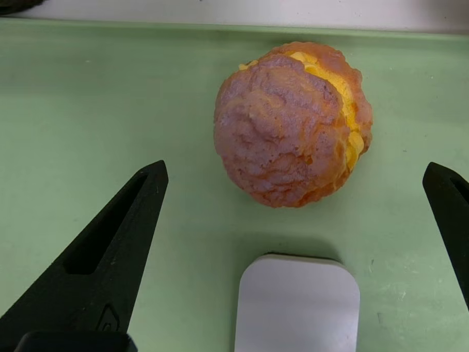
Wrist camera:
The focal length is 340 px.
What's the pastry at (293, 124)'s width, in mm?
Just about 71mm.
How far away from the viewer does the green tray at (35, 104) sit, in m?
The depth is 0.203m.
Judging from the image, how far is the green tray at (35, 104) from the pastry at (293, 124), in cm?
approx 17.0cm
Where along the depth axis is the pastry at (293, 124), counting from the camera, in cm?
The pastry at (293, 124) sits about 12.9cm away.
